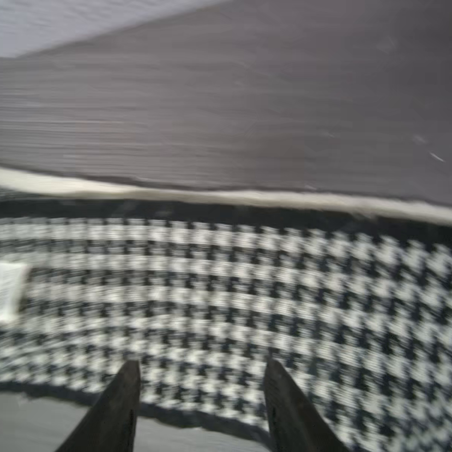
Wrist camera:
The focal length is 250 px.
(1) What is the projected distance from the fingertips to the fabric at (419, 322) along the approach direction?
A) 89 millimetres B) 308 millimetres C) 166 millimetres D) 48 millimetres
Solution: A
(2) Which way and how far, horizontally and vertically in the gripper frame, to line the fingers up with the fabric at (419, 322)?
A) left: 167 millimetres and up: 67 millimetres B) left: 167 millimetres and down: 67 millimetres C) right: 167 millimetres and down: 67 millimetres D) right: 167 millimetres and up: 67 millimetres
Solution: C
